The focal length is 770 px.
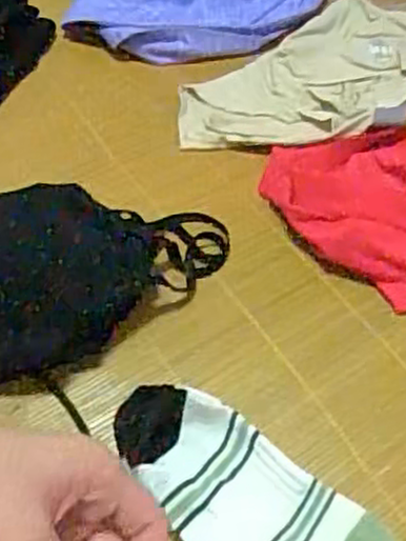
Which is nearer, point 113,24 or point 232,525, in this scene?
point 232,525

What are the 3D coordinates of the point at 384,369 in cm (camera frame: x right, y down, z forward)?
(12.7, 6.9, 54.7)

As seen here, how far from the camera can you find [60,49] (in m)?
0.82

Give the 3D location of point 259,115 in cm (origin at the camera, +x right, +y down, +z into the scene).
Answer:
(5.2, -14.6, 71.3)

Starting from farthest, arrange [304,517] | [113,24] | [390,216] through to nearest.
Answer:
[113,24] > [390,216] > [304,517]

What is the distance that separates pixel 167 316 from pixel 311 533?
184 millimetres

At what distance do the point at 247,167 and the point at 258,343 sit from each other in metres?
0.17

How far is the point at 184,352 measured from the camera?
0.57 metres

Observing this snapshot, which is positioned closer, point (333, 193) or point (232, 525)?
point (232, 525)

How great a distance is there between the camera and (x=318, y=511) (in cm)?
48.3

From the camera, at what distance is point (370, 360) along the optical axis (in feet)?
1.81

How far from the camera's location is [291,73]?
756 millimetres

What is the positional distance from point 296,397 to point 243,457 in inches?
2.49

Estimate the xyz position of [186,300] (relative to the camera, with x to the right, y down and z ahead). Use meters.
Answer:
(-0.011, 0.021, 0.593)

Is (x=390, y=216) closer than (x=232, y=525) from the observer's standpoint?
No

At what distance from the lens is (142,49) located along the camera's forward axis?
0.80 m

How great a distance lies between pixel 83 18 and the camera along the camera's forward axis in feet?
2.74

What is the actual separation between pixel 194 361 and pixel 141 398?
0.05 m

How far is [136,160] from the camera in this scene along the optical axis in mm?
715

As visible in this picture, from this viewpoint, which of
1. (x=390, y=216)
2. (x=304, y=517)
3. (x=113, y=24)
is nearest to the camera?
(x=304, y=517)

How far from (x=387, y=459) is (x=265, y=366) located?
10.3cm

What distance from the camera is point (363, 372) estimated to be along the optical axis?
54.8cm

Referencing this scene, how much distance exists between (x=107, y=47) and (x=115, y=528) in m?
0.56
